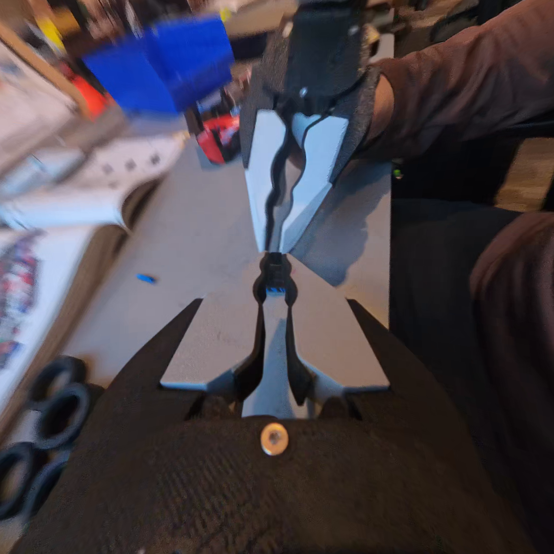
Query: The small black connector at (275, 267) — depth? I need it in inches. Round it. Answer in a sentence.
Result: The estimated depth of the small black connector at (275, 267) from the camera is 6 inches.
Query: Quick one: depth of the surface at (16, 156)? I need it in inches. Round it. Answer in a sentence.
Result: The distance from the camera to the surface at (16, 156) is 14 inches.
Query: how far away is the surface at (423, 138) from the camera in this shot
I need it in inches. Round it. Answer in a sentence.
Result: In this image, the depth of the surface at (423, 138) is roughly 10 inches.
Query: What depth would a depth sensor at the camera report for the surface at (355, 145)? I need it in inches. Round it. Answer in a sentence.
Result: The estimated depth of the surface at (355, 145) from the camera is 6 inches.
Query: I want the depth gap: how far behind the surface at (490, 75) is the surface at (13, 153)? I need it in inches. Round it. Answer in a sentence.
Result: The range offset of the surface at (13, 153) beyond the surface at (490, 75) is 5 inches.
Query: What's the camera depth reading for the surface at (46, 280)? I need it in inches. Round it. Answer in a sentence.
Result: The camera sees the surface at (46, 280) at a depth of 10 inches.
